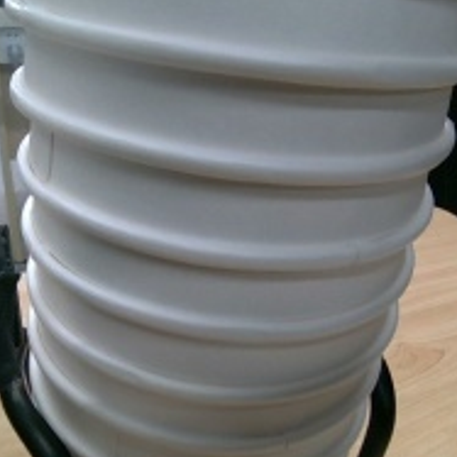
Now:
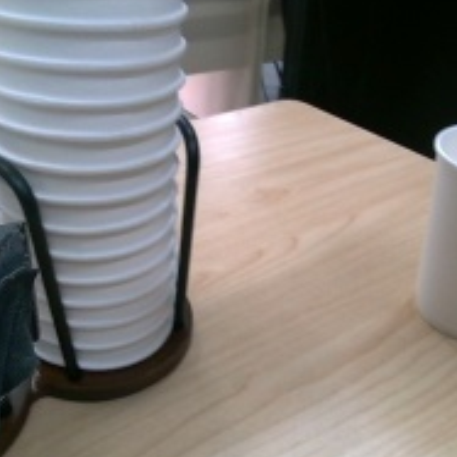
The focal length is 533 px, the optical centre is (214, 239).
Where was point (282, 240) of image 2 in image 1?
[445, 445]
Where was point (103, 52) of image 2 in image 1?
[287, 304]
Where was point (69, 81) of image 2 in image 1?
[206, 352]
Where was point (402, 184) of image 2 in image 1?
out of view
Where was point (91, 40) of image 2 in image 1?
[267, 282]
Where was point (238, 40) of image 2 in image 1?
hidden
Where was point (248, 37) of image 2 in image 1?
hidden
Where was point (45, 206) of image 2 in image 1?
out of view
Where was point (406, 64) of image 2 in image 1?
out of view
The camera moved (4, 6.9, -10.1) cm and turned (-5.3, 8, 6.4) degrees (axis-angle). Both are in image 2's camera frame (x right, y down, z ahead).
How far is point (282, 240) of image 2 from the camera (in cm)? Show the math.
Match in image 1: (445, 445)
Lens distortion: small
Without the rotation = (445, 445) rotated by (5.3, -8, -6.4) degrees = (373, 361)
Shift in y = 361 − 240 = 121 px
Pixels from centre = 361 − 239 = 122 px
Depth = (focal length × move down − pixels from centre × move ahead) / shift = (533 × 6.9 − 122 × (-10.1)) / 121 = (3677.7 − (-1232.2)) / 121 = 4909.9 / 121 = 40.6 cm
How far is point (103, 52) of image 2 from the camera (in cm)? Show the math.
Match in image 1: (287, 304)
Lens distortion: small
Without the rotation = (287, 304) rotated by (5.3, -8, -6.4) degrees = (216, 250)
Shift in y = 250 − 52 = 198 px
Pixels from centre = 250 − 239 = 11 px
Depth = (focal length × move down − pixels from centre × move ahead) / shift = (533 × 6.9 − 11 × (-10.1)) / 198 = (3677.7 − (-111.1)) / 198 = 3788.8 / 198 = 19.1 cm
